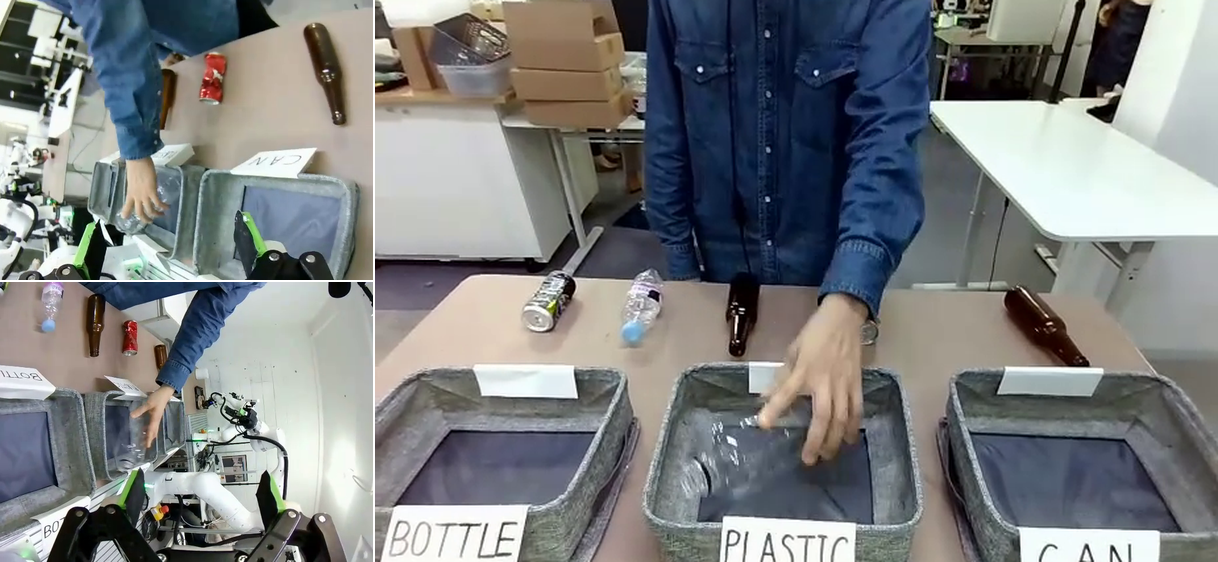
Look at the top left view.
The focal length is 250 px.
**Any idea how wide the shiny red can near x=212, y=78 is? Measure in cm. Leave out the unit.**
5.0

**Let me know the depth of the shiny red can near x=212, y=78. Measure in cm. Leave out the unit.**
56.8

